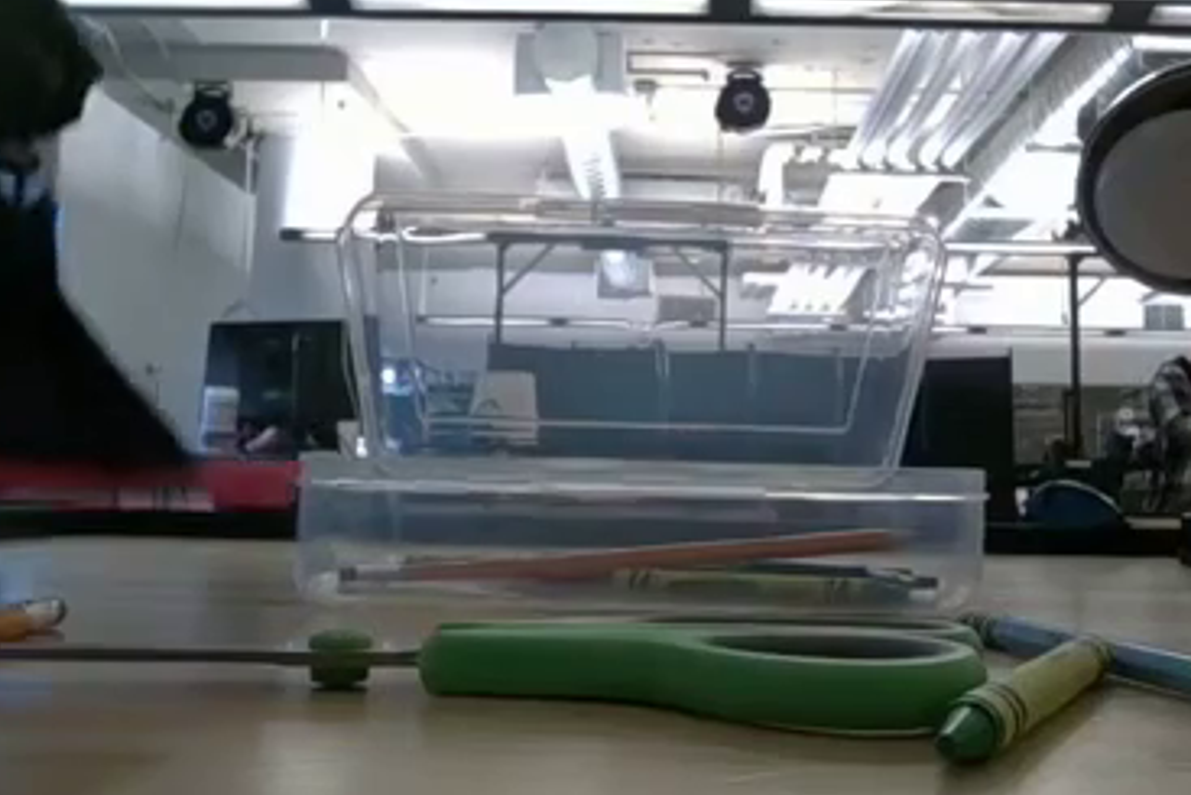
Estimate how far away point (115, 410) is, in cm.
26.2
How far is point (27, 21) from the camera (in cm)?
26.3
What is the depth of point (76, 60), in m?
0.269
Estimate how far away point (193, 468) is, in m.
0.277
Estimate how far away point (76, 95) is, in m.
0.294
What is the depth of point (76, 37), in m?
0.271
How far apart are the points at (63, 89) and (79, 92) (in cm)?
9.9
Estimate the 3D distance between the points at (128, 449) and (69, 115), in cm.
10.8
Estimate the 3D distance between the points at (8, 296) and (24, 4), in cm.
7.6
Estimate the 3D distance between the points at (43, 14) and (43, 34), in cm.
0.5
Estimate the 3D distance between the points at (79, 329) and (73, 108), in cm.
8.4
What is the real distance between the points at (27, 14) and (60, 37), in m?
0.008
